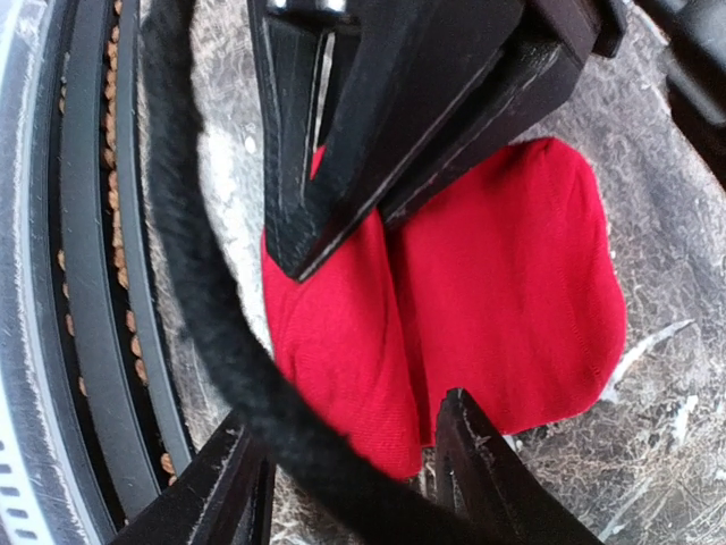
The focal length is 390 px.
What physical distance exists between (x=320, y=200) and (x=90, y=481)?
5.31 inches

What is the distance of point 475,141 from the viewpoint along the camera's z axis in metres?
0.074

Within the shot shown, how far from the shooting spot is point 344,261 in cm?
8.7

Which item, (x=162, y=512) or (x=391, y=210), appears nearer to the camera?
(x=162, y=512)

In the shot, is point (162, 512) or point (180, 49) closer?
point (162, 512)

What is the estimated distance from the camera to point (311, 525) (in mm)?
104

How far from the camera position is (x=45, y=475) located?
10.7 cm

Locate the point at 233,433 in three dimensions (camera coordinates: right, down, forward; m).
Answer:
(-0.024, 0.033, 0.073)

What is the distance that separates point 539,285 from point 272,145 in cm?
8.0

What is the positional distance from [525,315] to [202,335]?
96 mm

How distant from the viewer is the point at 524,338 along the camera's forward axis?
10.1 centimetres

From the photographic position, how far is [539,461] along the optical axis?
0.341 ft

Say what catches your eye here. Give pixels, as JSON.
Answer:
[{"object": "black cable", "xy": [217, 308]}]

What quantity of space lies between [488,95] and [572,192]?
0.048 m

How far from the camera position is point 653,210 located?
0.360ft

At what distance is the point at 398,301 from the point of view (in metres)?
0.104

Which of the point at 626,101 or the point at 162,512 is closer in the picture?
the point at 162,512

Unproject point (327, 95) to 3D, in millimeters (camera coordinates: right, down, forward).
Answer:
(-6, -42, 85)
